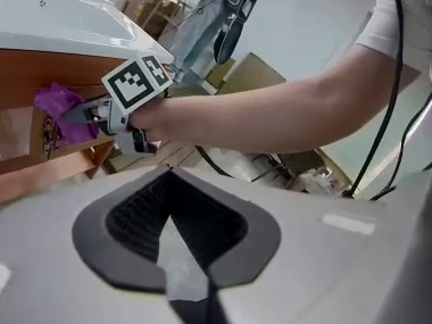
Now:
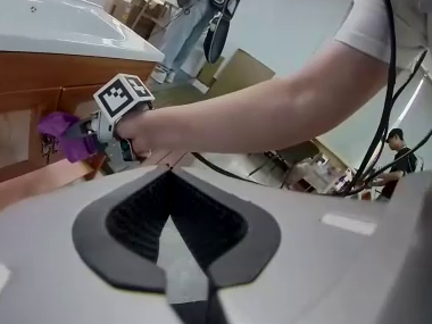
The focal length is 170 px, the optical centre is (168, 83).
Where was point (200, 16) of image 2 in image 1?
[214, 17]
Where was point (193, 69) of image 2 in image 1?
[203, 71]
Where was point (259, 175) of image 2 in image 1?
[262, 182]
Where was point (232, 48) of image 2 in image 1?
[244, 51]
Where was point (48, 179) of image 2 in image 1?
[48, 172]
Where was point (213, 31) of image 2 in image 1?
[224, 32]
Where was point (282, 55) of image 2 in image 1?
[294, 61]
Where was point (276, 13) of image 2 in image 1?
[291, 18]
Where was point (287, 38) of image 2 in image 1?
[300, 44]
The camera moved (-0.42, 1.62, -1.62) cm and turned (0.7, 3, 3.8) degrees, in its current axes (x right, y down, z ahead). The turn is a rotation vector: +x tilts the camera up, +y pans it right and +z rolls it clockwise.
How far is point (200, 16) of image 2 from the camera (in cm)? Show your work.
Match in image 1: (214, 17)
Lens distortion: small
Corrected for the turn = (214, 17) rotated by (-0.7, -3, -3.8) degrees = (200, 18)
Parallax in y = 18 - 16 = 2 px, too small to triangulate
Depth by eye: about 138.5 cm
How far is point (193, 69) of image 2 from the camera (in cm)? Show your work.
Match in image 1: (203, 71)
Lens distortion: small
Corrected for the turn = (203, 71) rotated by (-0.7, -3, -3.8) degrees = (193, 71)
Parallax in y = 71 - 69 = 2 px, too small to triangulate
Depth by eye: about 260.8 cm
